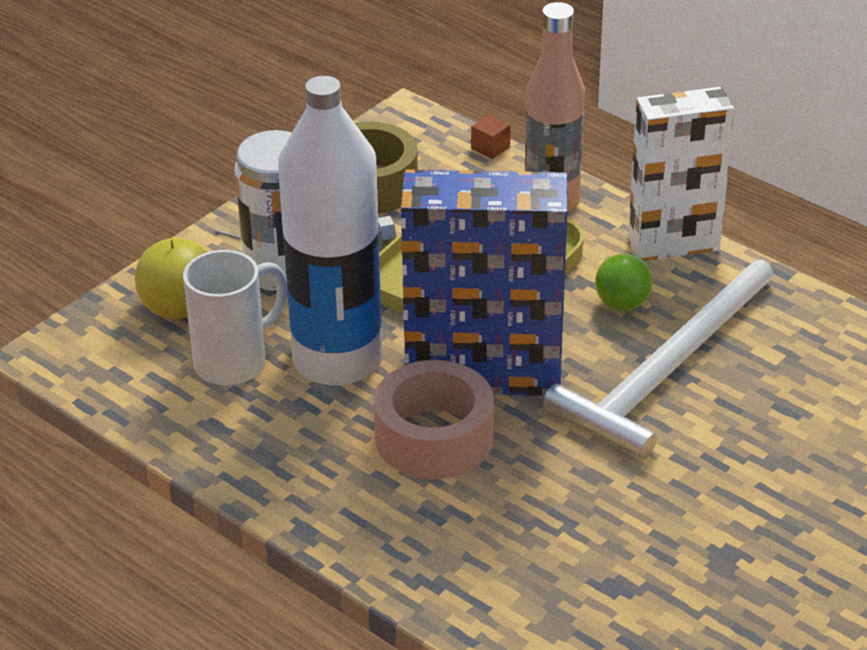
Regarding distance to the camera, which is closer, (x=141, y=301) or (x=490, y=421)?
(x=490, y=421)

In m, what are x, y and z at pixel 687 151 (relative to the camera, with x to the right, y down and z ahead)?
(0.250, -0.171, 1.996)

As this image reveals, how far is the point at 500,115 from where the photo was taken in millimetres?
3940

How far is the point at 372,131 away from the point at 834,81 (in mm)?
1563

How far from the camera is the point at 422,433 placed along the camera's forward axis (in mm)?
1808

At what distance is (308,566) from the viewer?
1750 mm

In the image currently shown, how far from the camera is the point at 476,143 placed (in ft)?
7.285

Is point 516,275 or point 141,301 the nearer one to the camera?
point 516,275

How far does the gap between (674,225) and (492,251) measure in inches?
12.28

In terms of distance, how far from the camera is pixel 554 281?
1.827 metres

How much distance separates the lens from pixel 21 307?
349.9 centimetres

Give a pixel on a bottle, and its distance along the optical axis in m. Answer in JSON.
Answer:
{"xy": [556, 105], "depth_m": 2.049}

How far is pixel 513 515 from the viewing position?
1796mm

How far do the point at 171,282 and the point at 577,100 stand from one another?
0.453 m

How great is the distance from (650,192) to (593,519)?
0.387 metres

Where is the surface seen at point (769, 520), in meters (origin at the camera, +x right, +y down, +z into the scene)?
(0.297, 0.173, 1.787)

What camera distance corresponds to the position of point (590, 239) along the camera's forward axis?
2.103 m

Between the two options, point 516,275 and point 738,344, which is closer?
point 516,275
